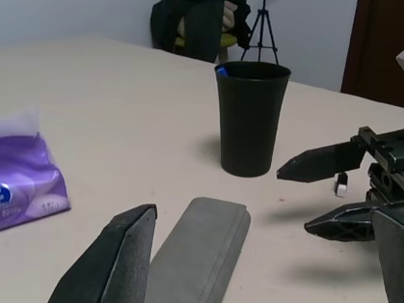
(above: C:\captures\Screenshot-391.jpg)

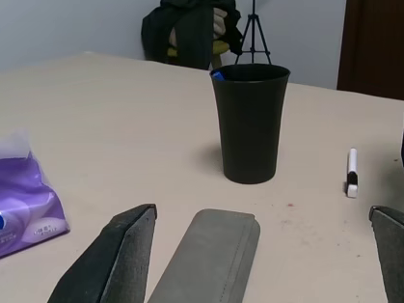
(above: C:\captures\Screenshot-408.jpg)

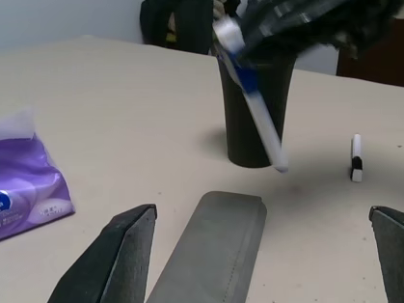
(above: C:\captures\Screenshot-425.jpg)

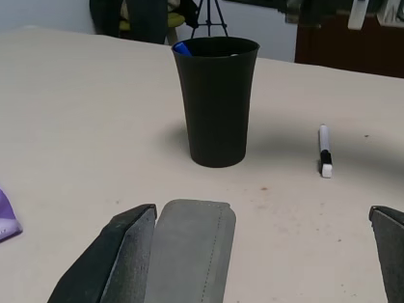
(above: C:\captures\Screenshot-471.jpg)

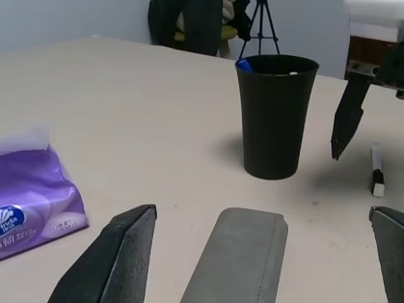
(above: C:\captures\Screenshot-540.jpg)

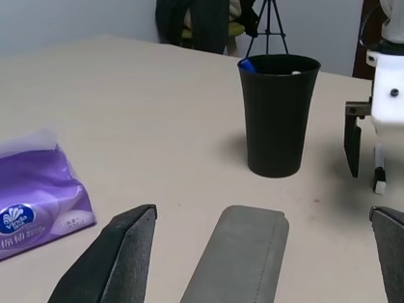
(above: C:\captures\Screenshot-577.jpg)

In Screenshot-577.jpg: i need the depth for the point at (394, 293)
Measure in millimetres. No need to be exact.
96 millimeters.
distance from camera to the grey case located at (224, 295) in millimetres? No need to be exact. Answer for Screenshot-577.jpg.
235 millimeters.
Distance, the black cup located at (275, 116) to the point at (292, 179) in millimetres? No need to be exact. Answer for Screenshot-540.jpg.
77 millimeters.
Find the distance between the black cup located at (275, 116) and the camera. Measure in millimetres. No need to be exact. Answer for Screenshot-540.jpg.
359 millimeters.
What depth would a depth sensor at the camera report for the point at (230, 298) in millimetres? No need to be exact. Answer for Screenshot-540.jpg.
227 millimeters.
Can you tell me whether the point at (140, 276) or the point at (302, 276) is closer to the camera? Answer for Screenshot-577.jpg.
The point at (140, 276).
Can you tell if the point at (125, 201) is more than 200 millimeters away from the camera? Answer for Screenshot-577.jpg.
Yep.
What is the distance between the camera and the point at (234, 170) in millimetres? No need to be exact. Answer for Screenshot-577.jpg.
422 millimeters.
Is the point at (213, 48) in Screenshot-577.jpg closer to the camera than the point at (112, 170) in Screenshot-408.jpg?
Nope.
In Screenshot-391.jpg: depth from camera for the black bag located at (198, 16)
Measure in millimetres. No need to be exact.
1674 millimeters.
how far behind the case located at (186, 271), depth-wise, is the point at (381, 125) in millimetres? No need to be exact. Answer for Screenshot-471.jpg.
223 millimeters.
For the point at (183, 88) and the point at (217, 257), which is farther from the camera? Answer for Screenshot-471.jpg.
The point at (183, 88).
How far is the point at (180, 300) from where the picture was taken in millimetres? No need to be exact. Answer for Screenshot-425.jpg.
222 millimeters.
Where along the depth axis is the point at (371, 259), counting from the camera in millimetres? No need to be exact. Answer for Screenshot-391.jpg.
303 millimeters.
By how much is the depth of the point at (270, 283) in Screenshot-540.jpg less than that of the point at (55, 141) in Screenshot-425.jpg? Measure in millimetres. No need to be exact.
251 millimeters.
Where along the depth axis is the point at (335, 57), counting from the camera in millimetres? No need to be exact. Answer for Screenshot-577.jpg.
2228 millimeters.
